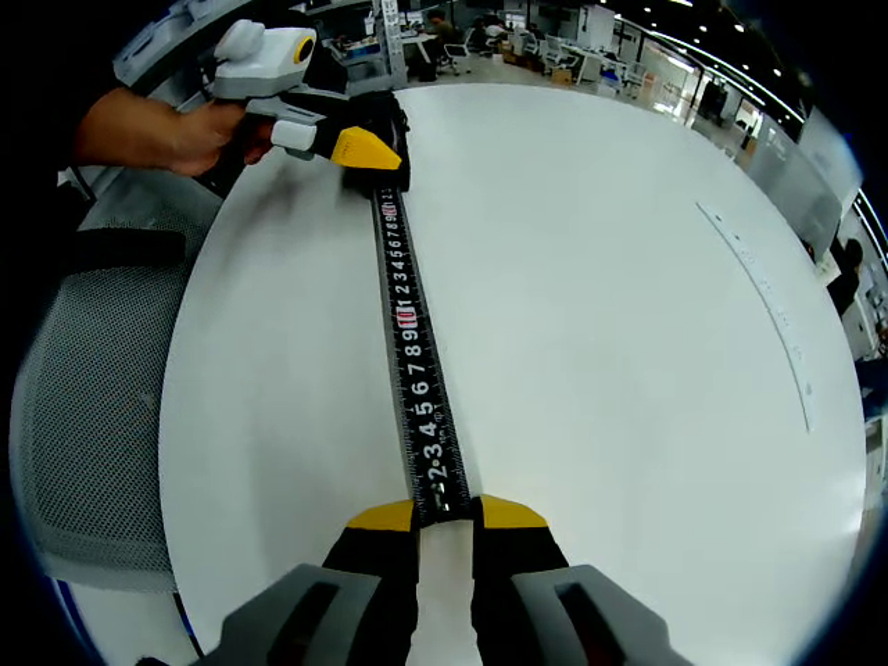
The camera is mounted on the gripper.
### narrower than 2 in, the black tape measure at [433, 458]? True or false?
true

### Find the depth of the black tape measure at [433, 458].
The black tape measure at [433, 458] appears at a camera distance of 0.113 m.

